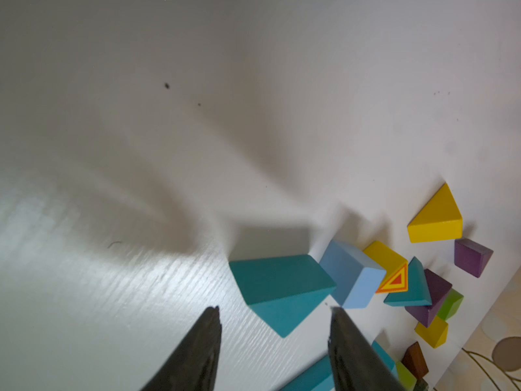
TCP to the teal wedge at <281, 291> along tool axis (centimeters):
1.4
